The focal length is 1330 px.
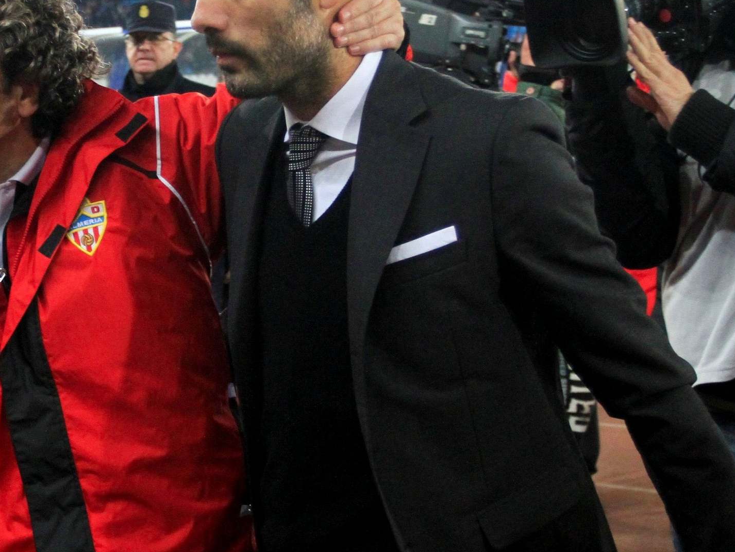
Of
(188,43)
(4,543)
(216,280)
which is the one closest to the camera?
(4,543)

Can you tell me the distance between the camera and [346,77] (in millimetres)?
1968

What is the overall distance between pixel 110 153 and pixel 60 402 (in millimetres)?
430

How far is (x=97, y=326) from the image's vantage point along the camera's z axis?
2.13 meters

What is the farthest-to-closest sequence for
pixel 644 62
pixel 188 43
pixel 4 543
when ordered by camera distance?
1. pixel 188 43
2. pixel 644 62
3. pixel 4 543

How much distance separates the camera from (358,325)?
1789 mm

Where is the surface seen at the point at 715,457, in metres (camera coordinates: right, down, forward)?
(0.46, 0.24, 1.80)

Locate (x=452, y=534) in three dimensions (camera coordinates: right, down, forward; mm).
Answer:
(113, 346, 1790)

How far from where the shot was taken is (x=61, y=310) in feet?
7.00

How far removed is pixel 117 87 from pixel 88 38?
11.0 meters

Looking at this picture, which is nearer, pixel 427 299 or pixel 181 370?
pixel 427 299

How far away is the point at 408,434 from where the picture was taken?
5.94ft

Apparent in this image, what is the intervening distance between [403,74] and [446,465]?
1.88ft

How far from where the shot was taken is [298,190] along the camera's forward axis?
6.47 ft

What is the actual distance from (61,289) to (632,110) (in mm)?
1133

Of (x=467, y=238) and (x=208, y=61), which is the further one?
(x=208, y=61)

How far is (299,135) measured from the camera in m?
1.98

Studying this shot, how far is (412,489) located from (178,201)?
28.8 inches

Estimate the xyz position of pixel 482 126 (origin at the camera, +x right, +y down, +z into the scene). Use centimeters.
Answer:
(16, -21, 183)

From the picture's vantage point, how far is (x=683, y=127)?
2462mm

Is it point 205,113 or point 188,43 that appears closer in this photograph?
point 205,113

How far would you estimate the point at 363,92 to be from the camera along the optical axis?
1.96 m

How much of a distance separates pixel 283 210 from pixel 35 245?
46 cm
